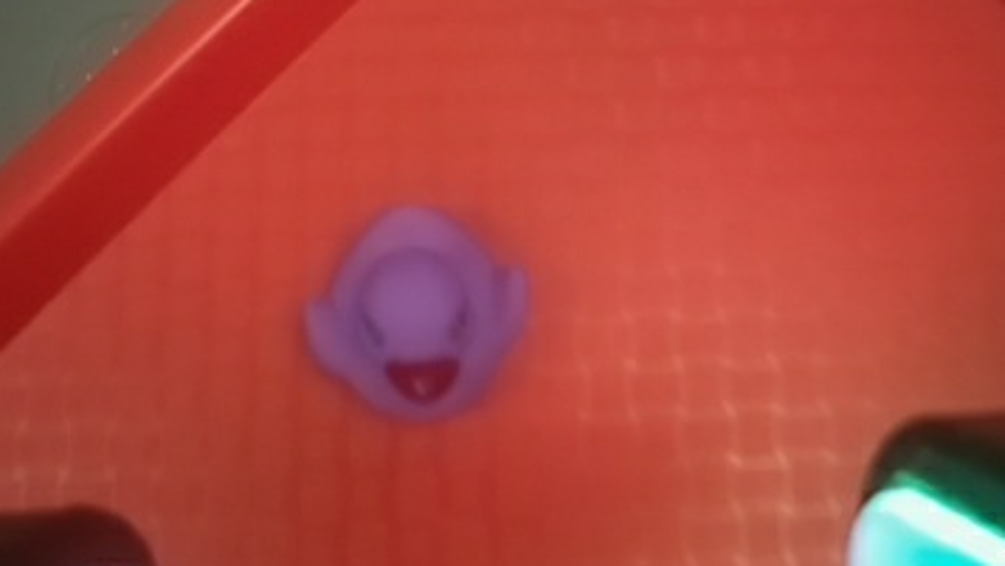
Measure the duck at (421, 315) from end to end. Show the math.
Physical span: about 3.2 cm
Endpoints: (358, 398), (478, 241)
Span in the image = sqrt((478 - 358)^2 + (398 - 241)^2) = 198 px
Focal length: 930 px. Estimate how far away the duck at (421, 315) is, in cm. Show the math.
Depth = focal length * physical span / span in the image = 930 * 3.2 / 198 = 15.0 cm
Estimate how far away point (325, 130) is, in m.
0.168
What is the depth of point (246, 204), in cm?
16.5
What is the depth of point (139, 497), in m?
0.154
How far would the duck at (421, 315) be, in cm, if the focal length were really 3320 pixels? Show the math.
Depth = focal length * physical span / span in the image = 3320 * 3.2 / 198 = 53.7 cm
